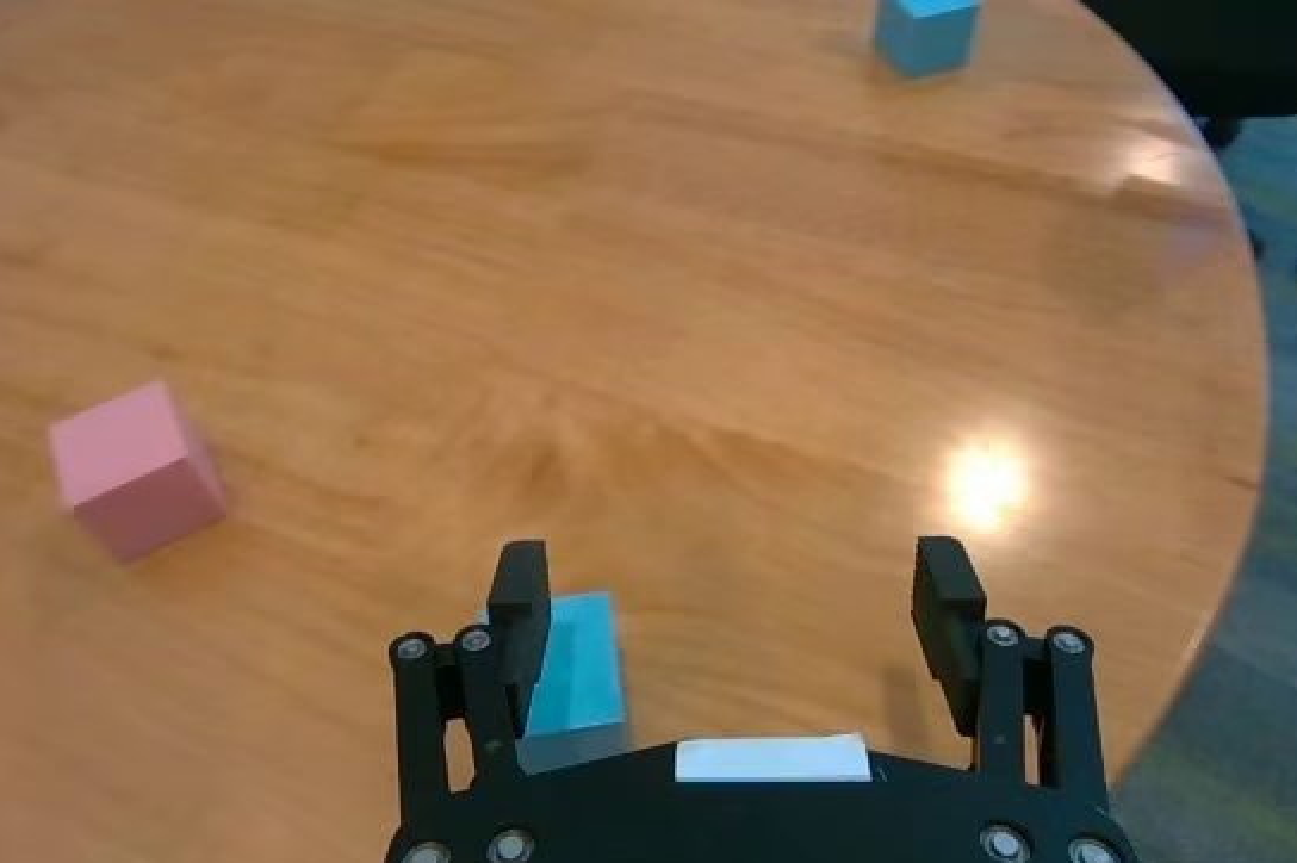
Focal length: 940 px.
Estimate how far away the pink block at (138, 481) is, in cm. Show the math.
Real size ≈ 4.1 cm
Edges: (105, 404), (164, 542)
Apparent size = √((164 − 105)² + (542 − 404)²) = 150 px
Distance = focal length × real size / apparent size = 940 × 4.1 / 150 = 25.7 cm
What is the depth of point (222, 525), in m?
0.260
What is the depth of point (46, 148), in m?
0.374
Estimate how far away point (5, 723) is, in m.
0.225
